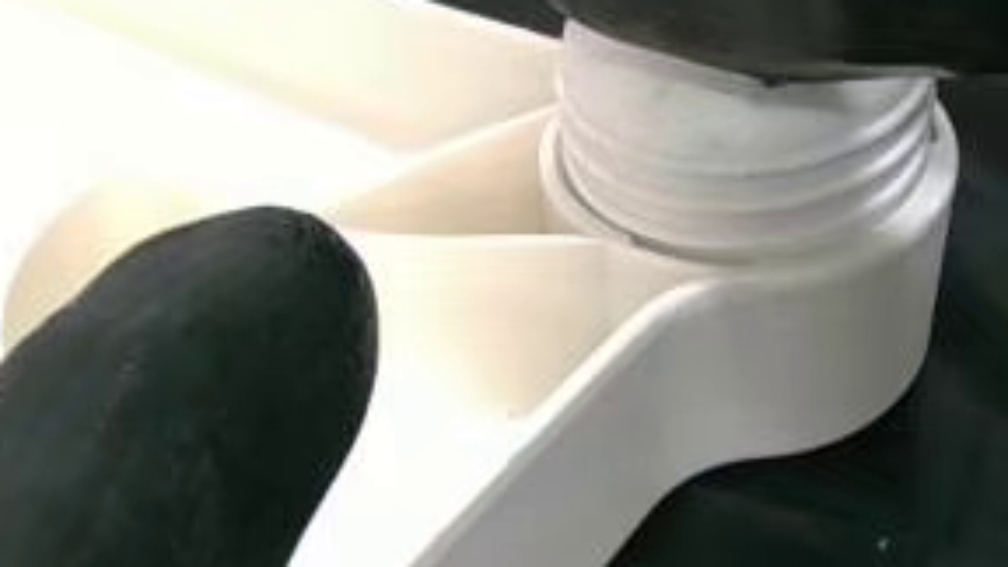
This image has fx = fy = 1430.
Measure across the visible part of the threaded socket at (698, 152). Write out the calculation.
Actual size ≈ 4.8 cm
Edges: (546, 130), (920, 186)
Size in pixels = √((920 - 546)² + (186 - 130)²) = 378 px
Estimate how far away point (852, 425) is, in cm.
19.3
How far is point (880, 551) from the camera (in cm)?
19.0
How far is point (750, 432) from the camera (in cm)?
18.9
